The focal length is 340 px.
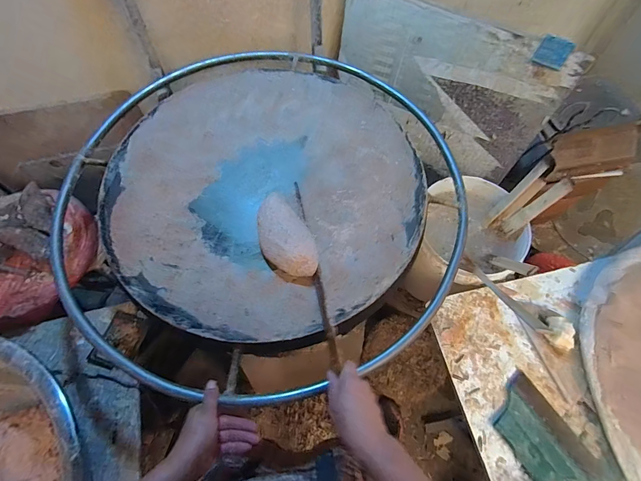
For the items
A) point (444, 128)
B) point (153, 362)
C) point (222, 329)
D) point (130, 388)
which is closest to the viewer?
point (222, 329)

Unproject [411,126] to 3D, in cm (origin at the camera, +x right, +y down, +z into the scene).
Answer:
(28.7, -36.0, 106.4)

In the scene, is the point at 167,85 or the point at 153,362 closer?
the point at 167,85

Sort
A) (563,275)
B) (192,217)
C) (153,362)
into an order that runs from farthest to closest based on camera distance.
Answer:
1. (153,362)
2. (563,275)
3. (192,217)

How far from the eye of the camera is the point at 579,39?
1.216 meters

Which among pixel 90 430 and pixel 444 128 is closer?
pixel 90 430

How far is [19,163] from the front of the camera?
3.480ft

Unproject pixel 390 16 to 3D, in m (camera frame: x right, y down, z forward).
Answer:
(0.180, -0.578, 0.872)

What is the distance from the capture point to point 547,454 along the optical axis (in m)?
0.632

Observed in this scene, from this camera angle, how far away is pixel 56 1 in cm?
77.2

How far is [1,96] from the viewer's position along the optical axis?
93.1 cm

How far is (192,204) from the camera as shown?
65.4 centimetres

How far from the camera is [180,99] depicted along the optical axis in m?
0.766

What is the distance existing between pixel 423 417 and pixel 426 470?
171 mm

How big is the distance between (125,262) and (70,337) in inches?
12.47

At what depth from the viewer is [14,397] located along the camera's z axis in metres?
0.707

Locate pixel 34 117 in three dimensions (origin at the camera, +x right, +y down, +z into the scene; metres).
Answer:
(-0.844, -0.361, 0.994)

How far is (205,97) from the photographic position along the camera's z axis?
766 millimetres

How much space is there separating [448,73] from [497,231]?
0.441 meters

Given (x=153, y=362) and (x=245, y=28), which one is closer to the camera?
(x=245, y=28)

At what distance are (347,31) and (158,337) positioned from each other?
4.177 feet

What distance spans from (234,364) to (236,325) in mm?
61

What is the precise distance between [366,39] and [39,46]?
85.7 centimetres
